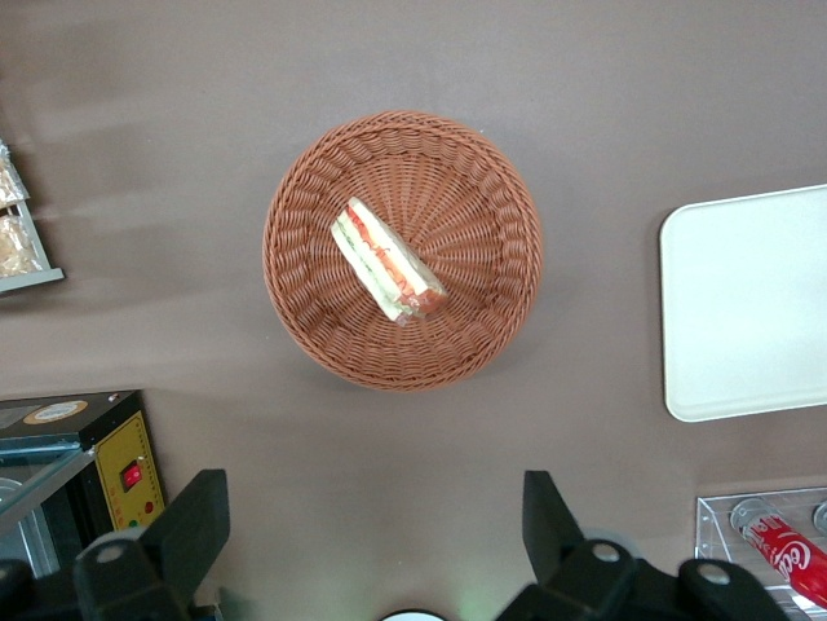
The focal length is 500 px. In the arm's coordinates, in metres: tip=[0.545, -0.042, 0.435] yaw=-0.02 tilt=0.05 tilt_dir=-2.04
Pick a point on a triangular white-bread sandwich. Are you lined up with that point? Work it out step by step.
Triangular white-bread sandwich: pixel (385, 259)
Where the gripper would land: (409, 304)
Offset right in the picture ≈ -0.023 m
Offset up in the picture ≈ 0.039 m
Picture right, in the arm's axes = (cos(yaw), sin(yaw)) = (cos(-0.02), sin(-0.02)) = (1.000, -0.020)
Picture up, in the arm's axes = (-sin(yaw), cos(yaw)) = (0.020, 1.000)
Move = offset right × picture right + offset up × picture up = -0.023 × (1.000, -0.020) + 0.039 × (0.020, 1.000) = (-0.022, 0.039) m
New position = tip + move = (0.545, -0.042) + (-0.022, 0.039) = (0.523, -0.003) m
Distance to move = √((-0.022)² + 0.039²) = 0.045 m
Lined up (within 0.02 m)? 0.045 ≥ 0.02, so no
